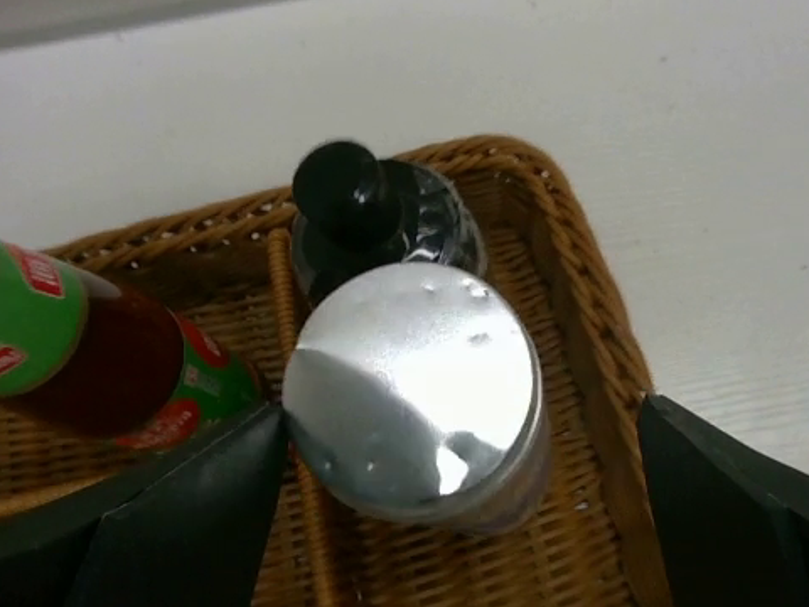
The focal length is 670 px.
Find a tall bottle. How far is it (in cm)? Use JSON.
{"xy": [69, 348], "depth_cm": 18.0}
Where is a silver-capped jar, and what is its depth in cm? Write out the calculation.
Location: (415, 392)
Opposite edges: (285, 373), (545, 412)
Span in pixels = √((545 - 285)² + (412 - 373)²) = 263 px
Actual span ≈ 5.9 cm
Depth = focal length · actual span / span in pixels = 670 · 5.9 / 263 = 15.0 cm
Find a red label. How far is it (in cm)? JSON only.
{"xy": [2, 358], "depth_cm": 16.6}
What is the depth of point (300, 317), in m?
0.27
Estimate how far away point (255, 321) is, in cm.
31.7
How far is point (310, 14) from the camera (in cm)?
39.0
